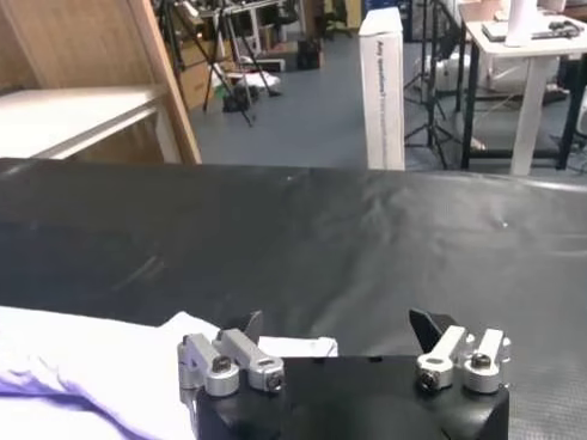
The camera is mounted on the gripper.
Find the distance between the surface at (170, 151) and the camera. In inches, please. 54.8 inches.
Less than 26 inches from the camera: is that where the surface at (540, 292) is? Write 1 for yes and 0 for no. 1
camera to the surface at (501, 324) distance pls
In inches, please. 11.7 inches.
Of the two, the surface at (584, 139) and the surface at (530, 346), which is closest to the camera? The surface at (530, 346).
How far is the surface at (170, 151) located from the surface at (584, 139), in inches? 92.9 inches.
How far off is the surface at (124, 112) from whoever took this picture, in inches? 45.1 inches.
